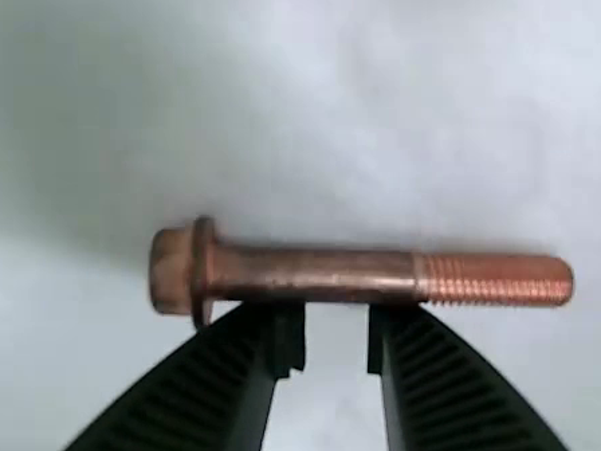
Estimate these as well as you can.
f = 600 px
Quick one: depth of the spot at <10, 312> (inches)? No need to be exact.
6 inches
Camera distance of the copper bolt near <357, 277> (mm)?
114 millimetres
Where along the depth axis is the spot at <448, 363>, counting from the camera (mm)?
103 millimetres
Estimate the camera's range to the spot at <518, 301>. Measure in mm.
118 millimetres
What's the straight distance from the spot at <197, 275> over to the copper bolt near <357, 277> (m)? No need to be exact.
0.03 metres
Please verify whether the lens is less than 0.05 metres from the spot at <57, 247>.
No
